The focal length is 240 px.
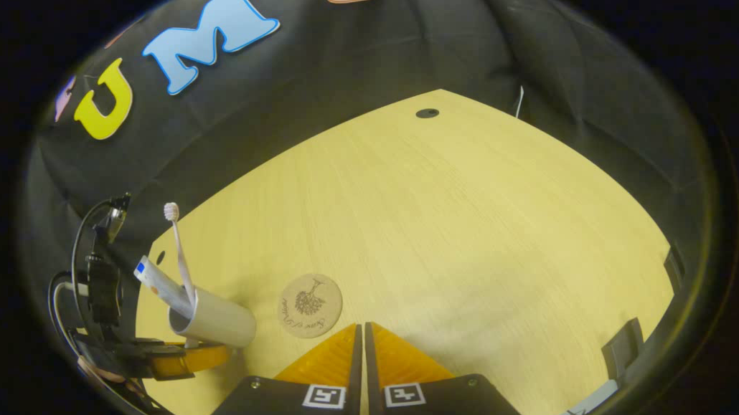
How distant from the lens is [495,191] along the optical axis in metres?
0.283

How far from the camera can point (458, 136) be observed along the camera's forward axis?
408mm

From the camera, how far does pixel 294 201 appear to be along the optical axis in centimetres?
41.0

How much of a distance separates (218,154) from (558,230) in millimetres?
757

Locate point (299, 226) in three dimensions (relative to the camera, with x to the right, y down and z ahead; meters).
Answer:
(-0.108, 0.032, 0.355)

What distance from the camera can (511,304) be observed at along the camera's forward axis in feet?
0.581

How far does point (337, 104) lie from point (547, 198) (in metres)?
0.537

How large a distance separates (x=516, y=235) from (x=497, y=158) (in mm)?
164

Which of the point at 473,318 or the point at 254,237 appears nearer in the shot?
the point at 473,318

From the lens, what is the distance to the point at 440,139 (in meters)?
0.417

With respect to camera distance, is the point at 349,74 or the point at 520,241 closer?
the point at 520,241

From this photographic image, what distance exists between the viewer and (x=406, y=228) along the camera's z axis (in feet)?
0.952

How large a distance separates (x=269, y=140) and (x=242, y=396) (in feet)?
2.147

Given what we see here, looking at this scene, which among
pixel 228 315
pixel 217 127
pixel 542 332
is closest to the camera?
pixel 542 332

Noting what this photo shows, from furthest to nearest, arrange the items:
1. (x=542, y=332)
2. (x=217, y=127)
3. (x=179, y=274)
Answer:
(x=217, y=127) > (x=179, y=274) > (x=542, y=332)

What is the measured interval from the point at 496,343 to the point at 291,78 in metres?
0.670

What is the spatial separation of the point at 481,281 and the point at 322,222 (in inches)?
9.29

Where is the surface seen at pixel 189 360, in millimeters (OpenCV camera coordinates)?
(-180, 162, 130)

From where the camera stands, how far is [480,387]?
0.056 m

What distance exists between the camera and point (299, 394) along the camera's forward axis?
55mm

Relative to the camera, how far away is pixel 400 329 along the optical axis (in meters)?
0.205

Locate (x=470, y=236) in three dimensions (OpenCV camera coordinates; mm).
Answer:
(114, 33, 248)

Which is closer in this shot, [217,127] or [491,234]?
[491,234]
